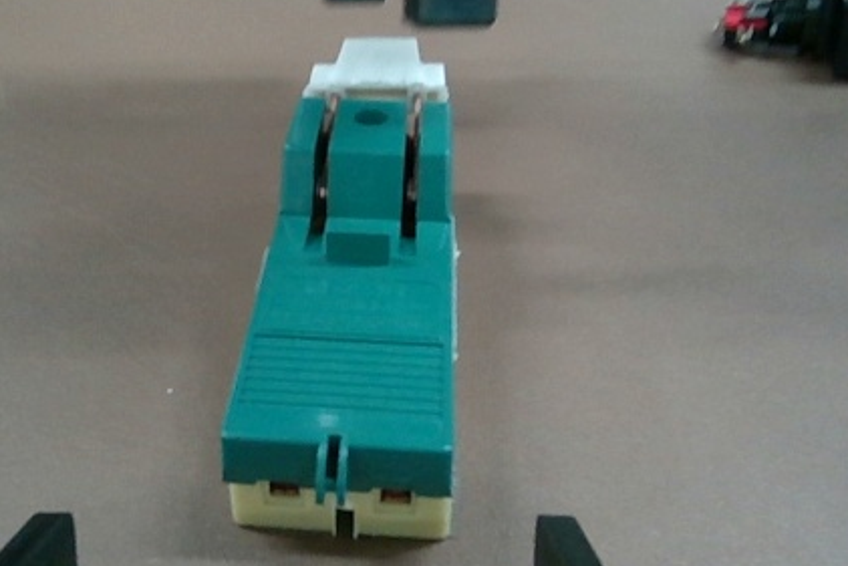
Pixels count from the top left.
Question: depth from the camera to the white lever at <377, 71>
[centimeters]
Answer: roughly 21.7 centimeters

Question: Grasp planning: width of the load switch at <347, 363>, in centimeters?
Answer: roughly 4.4 centimeters

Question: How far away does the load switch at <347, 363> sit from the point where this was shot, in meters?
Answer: roughly 0.156 meters

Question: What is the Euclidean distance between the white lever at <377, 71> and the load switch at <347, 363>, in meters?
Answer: roughly 0.096 meters

